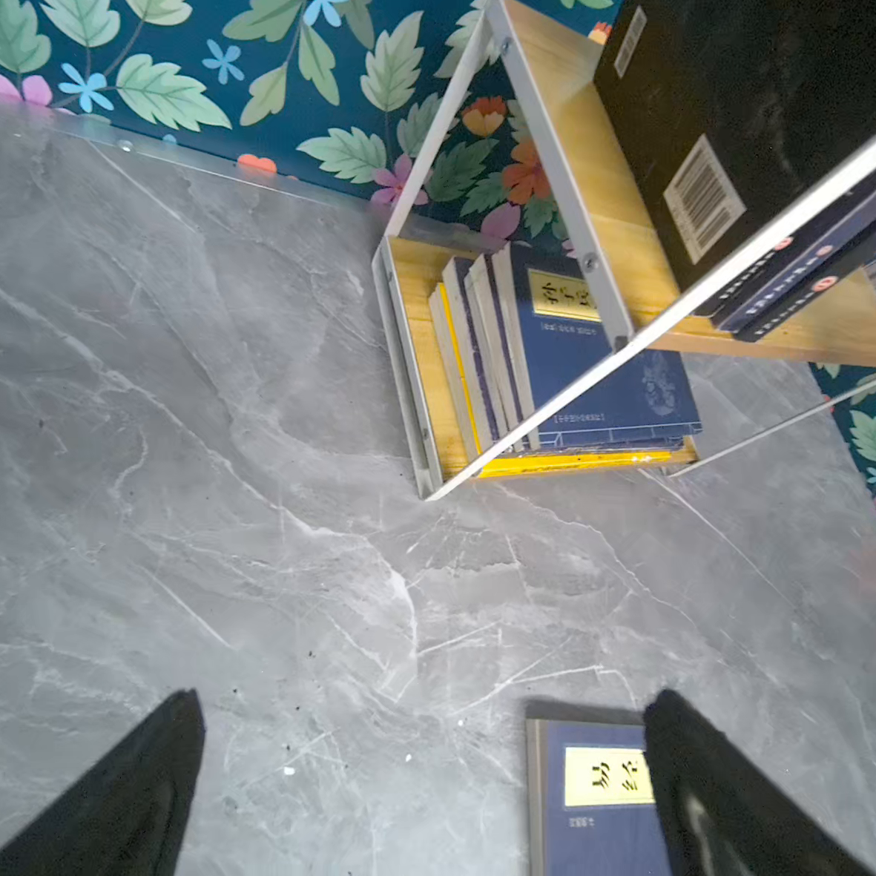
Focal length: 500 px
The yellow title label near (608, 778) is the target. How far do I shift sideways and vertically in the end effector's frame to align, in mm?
Right 125 millimetres, down 256 millimetres
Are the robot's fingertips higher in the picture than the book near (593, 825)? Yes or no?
Yes
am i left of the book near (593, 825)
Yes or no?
Yes
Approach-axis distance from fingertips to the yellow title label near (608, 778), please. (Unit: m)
0.141 metres
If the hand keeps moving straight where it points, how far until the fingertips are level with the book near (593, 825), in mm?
120 millimetres
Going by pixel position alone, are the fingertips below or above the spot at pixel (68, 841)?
Above
